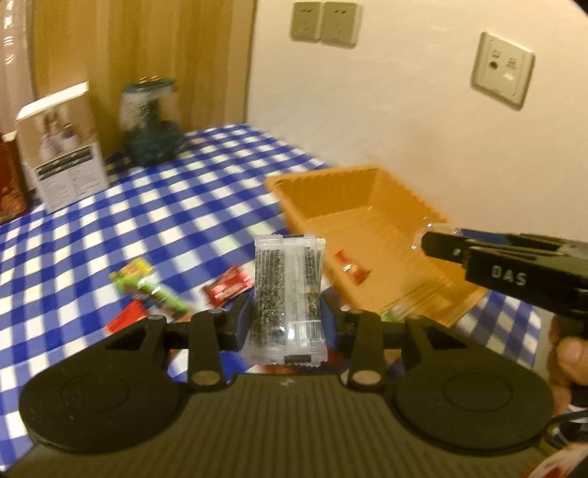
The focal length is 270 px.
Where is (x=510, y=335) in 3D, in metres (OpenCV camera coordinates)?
(0.301, 0.138, 0.256)

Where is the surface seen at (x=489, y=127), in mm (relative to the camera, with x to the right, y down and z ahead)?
(288, -148, 288)

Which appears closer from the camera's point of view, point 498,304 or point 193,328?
point 193,328

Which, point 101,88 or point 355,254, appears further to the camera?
point 101,88

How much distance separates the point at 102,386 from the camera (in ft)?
0.156

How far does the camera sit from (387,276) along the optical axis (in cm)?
33.0

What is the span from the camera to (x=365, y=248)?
366 mm

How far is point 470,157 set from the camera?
0.329 metres

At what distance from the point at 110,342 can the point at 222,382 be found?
0.135ft

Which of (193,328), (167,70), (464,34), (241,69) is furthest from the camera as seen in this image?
(241,69)

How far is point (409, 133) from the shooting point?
0.394 m

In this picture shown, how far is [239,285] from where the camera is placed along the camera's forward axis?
286 millimetres

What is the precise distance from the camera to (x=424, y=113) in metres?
0.361

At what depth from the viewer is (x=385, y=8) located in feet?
1.040

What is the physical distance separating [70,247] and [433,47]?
60.8cm

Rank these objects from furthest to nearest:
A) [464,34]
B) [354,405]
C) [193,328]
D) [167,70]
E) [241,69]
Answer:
[241,69] → [167,70] → [464,34] → [193,328] → [354,405]

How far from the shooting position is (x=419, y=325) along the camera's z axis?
8.4cm

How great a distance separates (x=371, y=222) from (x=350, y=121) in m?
0.202

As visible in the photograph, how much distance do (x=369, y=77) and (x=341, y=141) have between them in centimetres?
14.2

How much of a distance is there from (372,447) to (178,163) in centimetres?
54.2

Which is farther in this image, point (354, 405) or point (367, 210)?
point (367, 210)

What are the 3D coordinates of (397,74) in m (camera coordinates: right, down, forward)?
(0.180, -0.255, 0.366)

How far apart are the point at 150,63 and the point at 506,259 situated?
638mm
